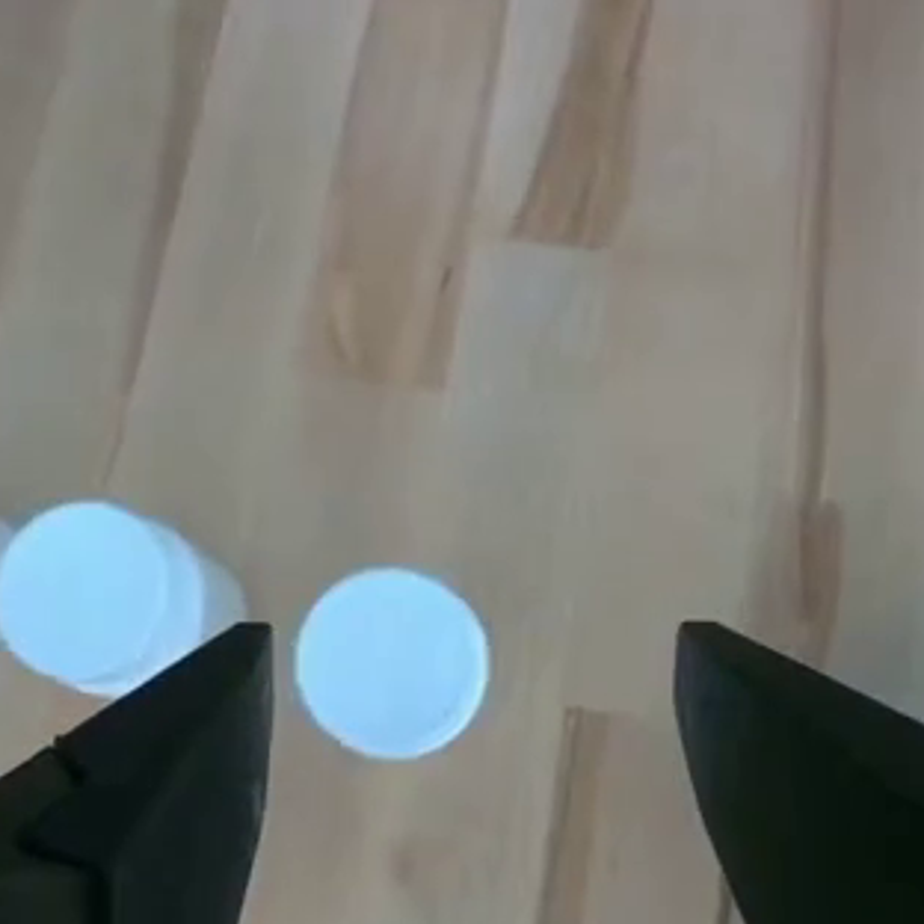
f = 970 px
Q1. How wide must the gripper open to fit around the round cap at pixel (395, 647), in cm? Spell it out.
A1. four centimetres

